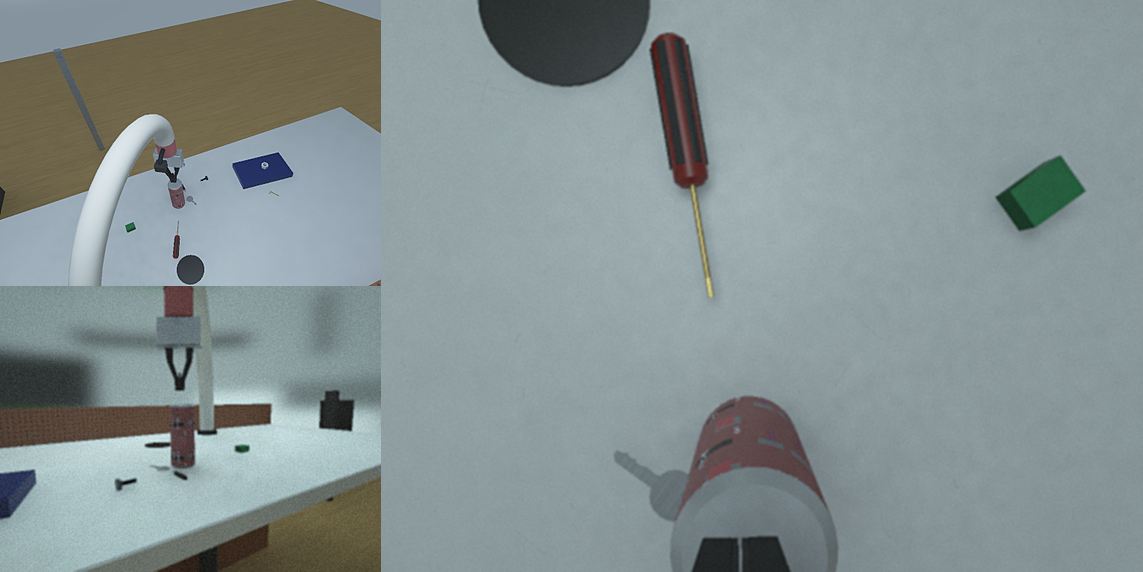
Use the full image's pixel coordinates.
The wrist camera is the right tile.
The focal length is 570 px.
The distance between the camera and the spot at pixel (574, 428) comes out to 30.4 centimetres.
Ranking the block at (1040, 193) and the can at (756, 496) by depth, the farther comes out as the block.
The segment joining the block at (1040, 193) and the screwdriver at (682, 124) has a length of 18.7 centimetres.
Between the coaster at (564, 8) and the can at (756, 496), the distance is 26.9 centimetres.
The z-distance from the camera to the coaster at (564, 8) is 30.3 centimetres.
From the viewpoint of this photo, the spot at pixel (785, 537) is 17.4 centimetres away.
